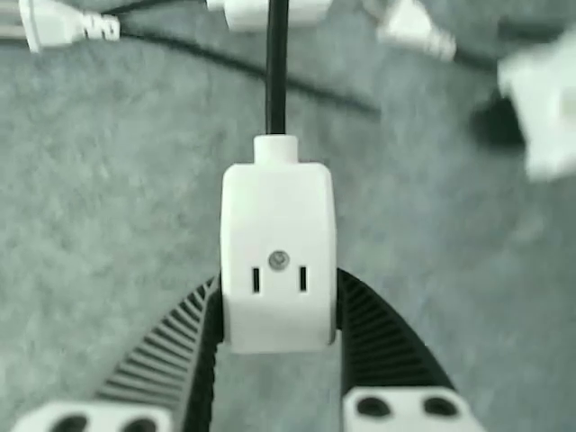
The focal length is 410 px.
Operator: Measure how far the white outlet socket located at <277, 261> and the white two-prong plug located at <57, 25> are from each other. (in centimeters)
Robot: Approx. 15.0 centimeters.
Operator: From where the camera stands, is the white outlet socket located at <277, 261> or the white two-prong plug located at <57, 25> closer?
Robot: The white outlet socket.
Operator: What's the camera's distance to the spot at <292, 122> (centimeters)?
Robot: Approx. 19.5 centimeters.
